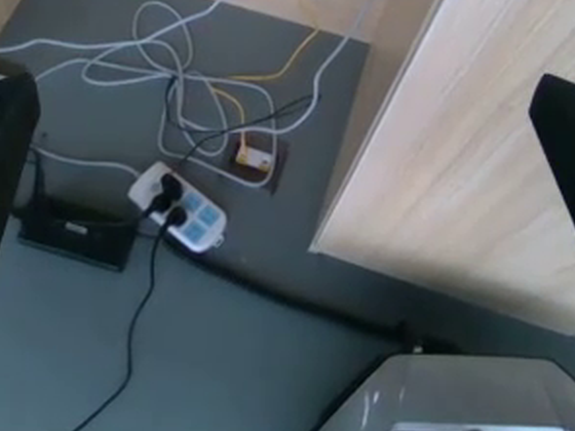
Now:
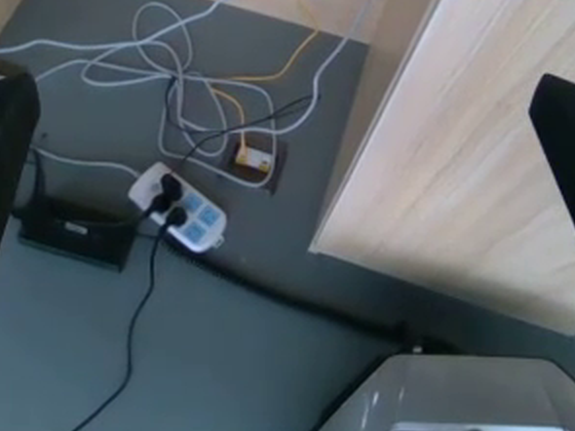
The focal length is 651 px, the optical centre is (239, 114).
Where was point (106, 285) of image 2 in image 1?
[106, 285]
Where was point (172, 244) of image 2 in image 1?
[172, 244]
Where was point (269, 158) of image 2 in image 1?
[270, 158]
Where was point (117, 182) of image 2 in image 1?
[118, 182]
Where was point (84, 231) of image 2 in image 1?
[85, 231]
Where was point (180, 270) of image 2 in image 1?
[180, 270]
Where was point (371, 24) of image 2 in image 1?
[372, 23]
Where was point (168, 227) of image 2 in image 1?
[168, 227]
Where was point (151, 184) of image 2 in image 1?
[151, 184]
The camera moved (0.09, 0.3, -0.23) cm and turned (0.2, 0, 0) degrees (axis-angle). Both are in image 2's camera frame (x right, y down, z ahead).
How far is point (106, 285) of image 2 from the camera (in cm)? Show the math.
In image 1: (106, 285)
Lens distortion: small
With the camera's turn undone = (106, 285) rotated by (-0.2, 0, 0) degrees = (106, 287)
Shift in y = 287 - 285 = 2 px, too small to triangulate
Depth by eye ≈ 103.0 cm
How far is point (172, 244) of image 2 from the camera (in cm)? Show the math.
In image 1: (172, 244)
Lens distortion: small
With the camera's turn undone = (172, 244) rotated by (-0.2, 0, 0) degrees = (172, 246)
Shift in y = 246 - 244 = 2 px, too small to triangulate
Depth by eye ≈ 106.2 cm
